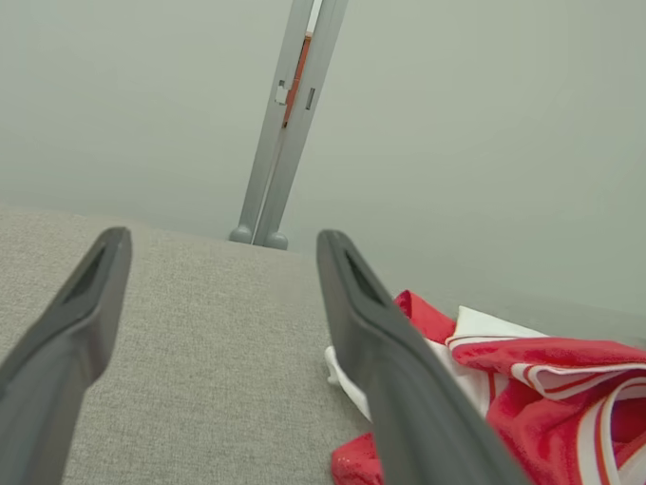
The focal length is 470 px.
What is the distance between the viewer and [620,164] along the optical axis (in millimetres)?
951

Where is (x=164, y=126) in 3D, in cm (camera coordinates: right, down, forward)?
(-25.3, -19.0, 71.3)

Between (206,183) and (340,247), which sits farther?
(206,183)

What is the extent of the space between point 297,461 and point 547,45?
78.7 cm

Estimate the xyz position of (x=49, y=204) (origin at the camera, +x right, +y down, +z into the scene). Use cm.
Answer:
(-46.8, -6.4, 71.9)

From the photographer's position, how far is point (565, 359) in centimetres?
28.9

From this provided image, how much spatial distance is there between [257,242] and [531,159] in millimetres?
499

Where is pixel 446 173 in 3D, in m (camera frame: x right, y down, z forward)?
(0.211, -0.123, 0.878)

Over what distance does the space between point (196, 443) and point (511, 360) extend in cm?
18.6

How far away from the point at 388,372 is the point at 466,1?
799 millimetres

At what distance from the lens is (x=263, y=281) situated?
429mm

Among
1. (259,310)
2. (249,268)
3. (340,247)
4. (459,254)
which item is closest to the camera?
(340,247)

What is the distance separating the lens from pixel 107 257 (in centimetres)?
8.3

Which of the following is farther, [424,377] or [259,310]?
[259,310]

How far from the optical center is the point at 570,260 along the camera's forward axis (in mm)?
1036

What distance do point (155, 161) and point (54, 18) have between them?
0.265 m

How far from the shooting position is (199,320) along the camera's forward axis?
1.126 feet

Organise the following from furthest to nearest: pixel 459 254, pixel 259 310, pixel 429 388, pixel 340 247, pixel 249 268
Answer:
pixel 459 254, pixel 249 268, pixel 259 310, pixel 340 247, pixel 429 388

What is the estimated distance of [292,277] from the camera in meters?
0.455

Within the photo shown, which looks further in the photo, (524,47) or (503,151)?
(503,151)

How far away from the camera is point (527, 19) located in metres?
0.783

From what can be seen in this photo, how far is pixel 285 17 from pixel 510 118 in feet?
1.373

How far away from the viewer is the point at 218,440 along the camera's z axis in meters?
0.260
